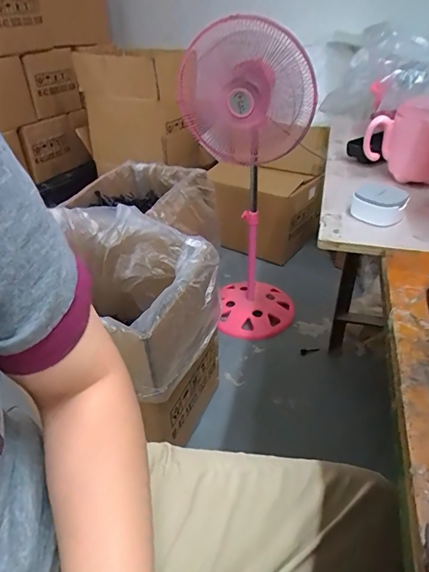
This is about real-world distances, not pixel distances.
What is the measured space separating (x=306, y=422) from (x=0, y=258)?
3.378 feet

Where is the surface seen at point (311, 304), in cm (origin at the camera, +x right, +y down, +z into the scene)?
(40.9, 7.6, 169.5)

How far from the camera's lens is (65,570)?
0.230m

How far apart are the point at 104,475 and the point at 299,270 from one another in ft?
4.997

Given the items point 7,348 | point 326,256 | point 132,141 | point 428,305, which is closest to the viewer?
point 7,348

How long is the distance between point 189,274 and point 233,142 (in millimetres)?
461

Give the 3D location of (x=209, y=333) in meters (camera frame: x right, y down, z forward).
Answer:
(-0.012, 0.106, 0.896)

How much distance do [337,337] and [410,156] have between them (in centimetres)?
78.4

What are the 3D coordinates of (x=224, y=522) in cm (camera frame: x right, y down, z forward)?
(0.8, 19.4, 33.1)

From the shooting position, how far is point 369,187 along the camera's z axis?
480mm

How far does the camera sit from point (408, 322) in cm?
31.2

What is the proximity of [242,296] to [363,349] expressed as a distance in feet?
1.472

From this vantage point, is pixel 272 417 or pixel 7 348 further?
pixel 272 417

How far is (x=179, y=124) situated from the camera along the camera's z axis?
5.736 feet

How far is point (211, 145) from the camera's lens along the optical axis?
1102 mm

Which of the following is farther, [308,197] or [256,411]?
[308,197]

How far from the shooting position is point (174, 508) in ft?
1.096

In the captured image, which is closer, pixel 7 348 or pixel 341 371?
pixel 7 348

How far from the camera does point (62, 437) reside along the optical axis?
0.856 ft

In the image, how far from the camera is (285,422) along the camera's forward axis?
3.594 feet

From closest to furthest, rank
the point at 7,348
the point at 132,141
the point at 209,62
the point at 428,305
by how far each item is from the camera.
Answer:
the point at 7,348 < the point at 428,305 < the point at 209,62 < the point at 132,141

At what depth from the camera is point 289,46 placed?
2.946 feet

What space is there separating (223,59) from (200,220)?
17.64 inches
